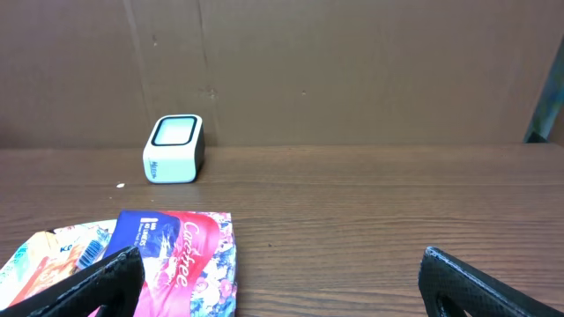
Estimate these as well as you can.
### Which lies at the greater depth: the spot at pixel column 336, row 212 or the spot at pixel column 272, row 262?
The spot at pixel column 336, row 212.

### Pick the nearer of the spot at pixel column 45, row 242 and the spot at pixel column 202, row 186.
The spot at pixel column 45, row 242.

### camera to the spot at pixel column 103, row 182 distance pls
0.518 m.

### How far does the spot at pixel column 278, row 42 lie from the point of view of this shot?
0.548 m.

### What depth would a depth sensor at the camera report for the spot at pixel column 159, row 248?
0.267 m.

